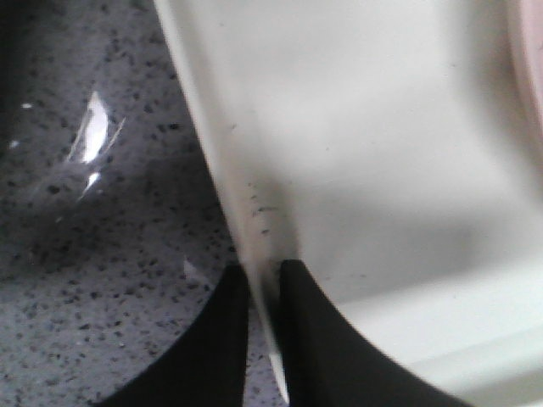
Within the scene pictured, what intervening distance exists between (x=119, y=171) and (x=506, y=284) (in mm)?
126

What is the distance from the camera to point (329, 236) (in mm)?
126

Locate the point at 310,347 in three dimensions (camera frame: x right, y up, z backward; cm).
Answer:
(0.9, -3.0, -7.7)

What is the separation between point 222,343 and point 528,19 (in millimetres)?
115

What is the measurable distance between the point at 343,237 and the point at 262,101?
0.156 ft

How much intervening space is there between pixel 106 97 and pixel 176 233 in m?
0.042

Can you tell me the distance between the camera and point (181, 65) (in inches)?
4.38

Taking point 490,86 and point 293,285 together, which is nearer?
point 293,285

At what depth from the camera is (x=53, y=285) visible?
0.080m

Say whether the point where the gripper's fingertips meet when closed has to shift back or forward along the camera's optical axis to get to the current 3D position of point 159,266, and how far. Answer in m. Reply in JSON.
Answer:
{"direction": "back", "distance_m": 0.026}

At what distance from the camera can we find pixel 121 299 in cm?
9.2

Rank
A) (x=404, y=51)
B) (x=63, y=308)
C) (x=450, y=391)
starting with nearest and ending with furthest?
(x=63, y=308)
(x=404, y=51)
(x=450, y=391)

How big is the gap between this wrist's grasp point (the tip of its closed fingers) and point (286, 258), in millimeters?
12

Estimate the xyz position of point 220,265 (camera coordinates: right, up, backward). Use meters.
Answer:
(-0.013, -0.025, -0.127)

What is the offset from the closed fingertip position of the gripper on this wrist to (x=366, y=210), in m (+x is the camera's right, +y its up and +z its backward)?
(0.031, 0.022, -0.006)

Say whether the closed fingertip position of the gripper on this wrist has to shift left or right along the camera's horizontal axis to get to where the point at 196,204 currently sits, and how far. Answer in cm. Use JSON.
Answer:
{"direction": "left", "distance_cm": 2.0}

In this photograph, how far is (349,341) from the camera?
7.9 cm

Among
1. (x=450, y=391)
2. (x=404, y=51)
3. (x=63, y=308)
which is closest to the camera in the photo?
(x=63, y=308)

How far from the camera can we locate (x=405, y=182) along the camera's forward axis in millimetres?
126

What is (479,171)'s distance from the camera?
0.419 ft

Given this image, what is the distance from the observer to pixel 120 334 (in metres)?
0.091

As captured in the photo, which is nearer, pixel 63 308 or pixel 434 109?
pixel 63 308

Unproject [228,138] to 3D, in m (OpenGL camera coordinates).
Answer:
(-0.010, 0.013, -0.117)

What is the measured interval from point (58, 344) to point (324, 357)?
0.089m

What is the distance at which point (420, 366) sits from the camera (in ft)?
0.470

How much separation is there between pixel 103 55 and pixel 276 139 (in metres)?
0.051

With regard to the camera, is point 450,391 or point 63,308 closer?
point 63,308
